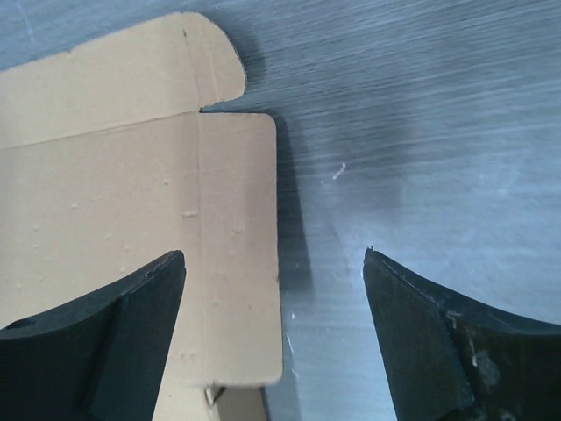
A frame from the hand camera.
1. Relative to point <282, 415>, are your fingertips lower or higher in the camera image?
Higher
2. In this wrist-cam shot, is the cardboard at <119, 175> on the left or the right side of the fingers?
Left
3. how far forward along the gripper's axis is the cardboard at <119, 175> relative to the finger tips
0.102 m
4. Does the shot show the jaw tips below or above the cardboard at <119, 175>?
Below
